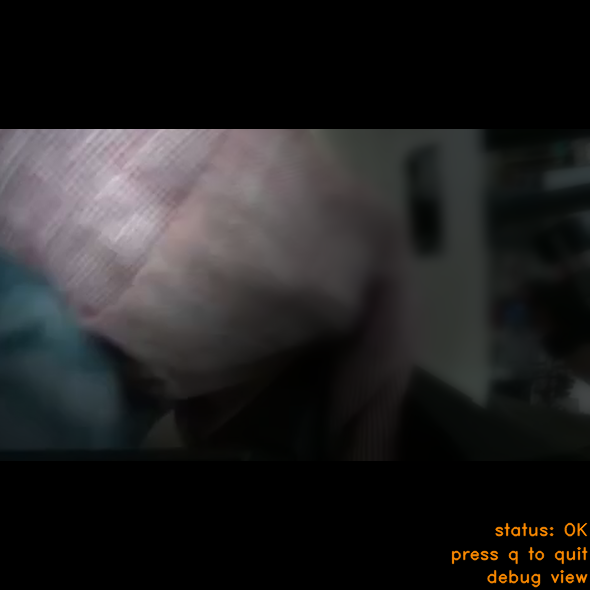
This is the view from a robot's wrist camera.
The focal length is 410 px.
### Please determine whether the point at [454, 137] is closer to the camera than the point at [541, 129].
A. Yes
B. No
A. Yes

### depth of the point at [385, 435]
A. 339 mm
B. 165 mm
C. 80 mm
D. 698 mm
C. 80 mm

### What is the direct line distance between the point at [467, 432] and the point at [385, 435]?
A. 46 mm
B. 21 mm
B. 21 mm

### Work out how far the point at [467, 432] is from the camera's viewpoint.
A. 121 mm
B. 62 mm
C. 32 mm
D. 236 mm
B. 62 mm

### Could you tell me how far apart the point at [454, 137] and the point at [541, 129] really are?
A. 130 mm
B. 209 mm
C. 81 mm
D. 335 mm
D. 335 mm

